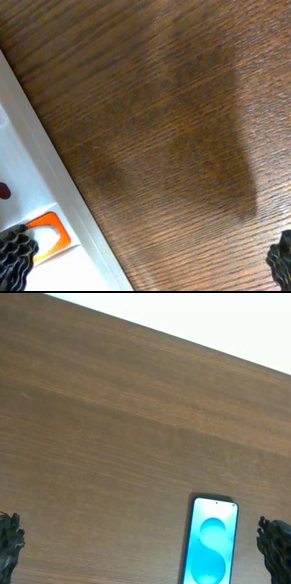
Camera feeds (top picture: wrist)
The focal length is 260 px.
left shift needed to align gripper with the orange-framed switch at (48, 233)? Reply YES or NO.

YES

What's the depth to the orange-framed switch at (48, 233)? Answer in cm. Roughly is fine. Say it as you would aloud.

Ten centimetres

